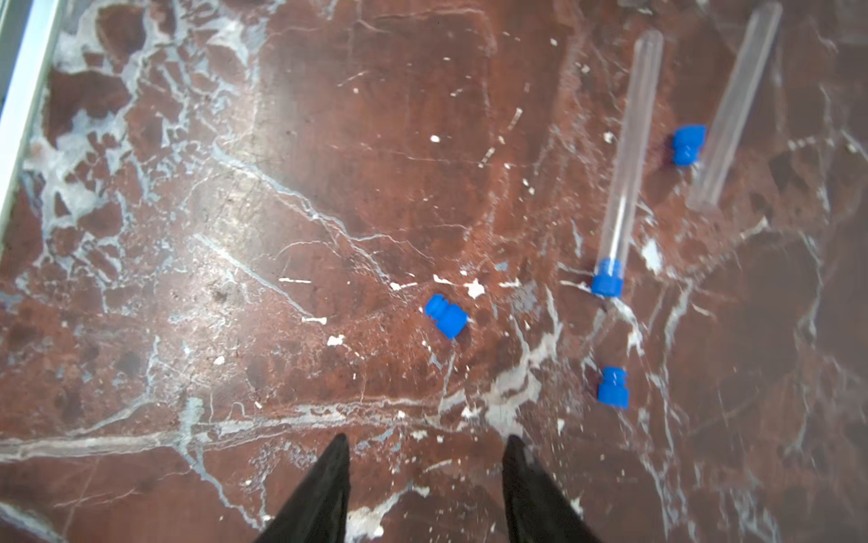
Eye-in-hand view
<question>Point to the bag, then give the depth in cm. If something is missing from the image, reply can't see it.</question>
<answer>can't see it</answer>
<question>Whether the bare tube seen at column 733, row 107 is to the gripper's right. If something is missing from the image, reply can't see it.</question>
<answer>Yes.</answer>
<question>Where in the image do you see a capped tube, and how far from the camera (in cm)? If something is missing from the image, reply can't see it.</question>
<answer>column 629, row 154, 19.6 cm</answer>
